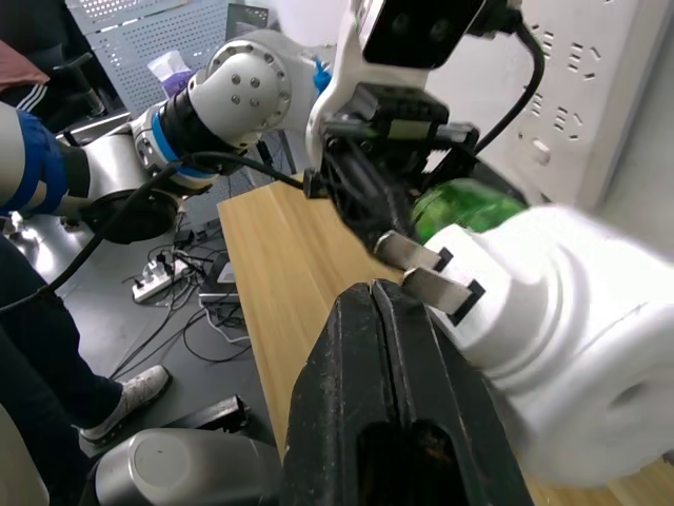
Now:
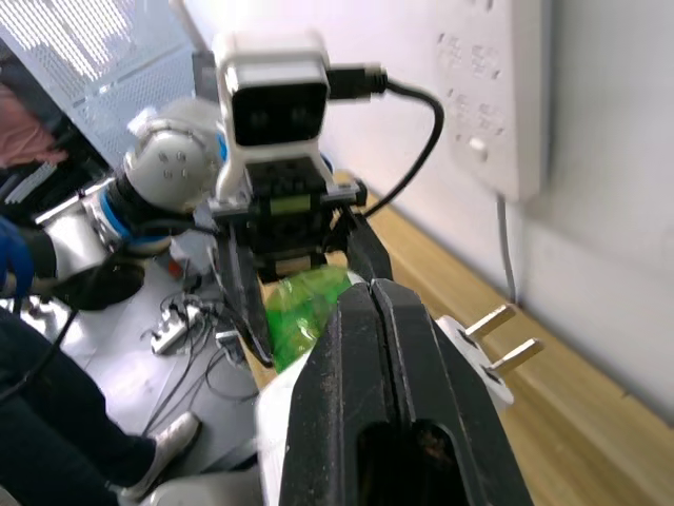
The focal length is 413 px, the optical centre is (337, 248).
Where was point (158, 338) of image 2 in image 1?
[140, 287]
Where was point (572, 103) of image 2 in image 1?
[656, 122]
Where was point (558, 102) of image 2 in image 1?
[641, 119]
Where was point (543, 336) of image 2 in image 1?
hidden
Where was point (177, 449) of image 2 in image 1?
[142, 399]
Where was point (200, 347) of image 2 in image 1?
[182, 303]
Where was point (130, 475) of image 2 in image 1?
[92, 417]
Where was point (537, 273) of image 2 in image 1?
hidden
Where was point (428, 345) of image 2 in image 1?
on the gripper
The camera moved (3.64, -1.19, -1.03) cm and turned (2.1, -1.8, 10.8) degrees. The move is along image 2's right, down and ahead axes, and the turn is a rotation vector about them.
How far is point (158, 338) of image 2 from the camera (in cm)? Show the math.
Match in image 1: (140, 287)
Lens distortion: small
Corrected for the turn = (140, 287) rotated by (-2.1, 1.8, -10.8) degrees = (167, 336)
Shift in x = 167 - 158 = 9 px, too small to triangulate
Estimated depth: about 160.5 cm
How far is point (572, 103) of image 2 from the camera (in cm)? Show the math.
Match in image 1: (656, 122)
Lens distortion: small
Corrected for the turn = (656, 122) rotated by (-2.1, 1.8, -10.8) degrees = (644, 76)
Shift in x = 644 - 572 = 72 px
Pixels from centre = 644 - 337 = 307 px
Depth = (focal length * move right - pixels from centre * move ahead) / shift = (413 * 3.64 - 307 * (-1.03)) / 72 = (1503.32 - (-316.21)) / 72 = 1819.53 / 72 = 25.3 cm
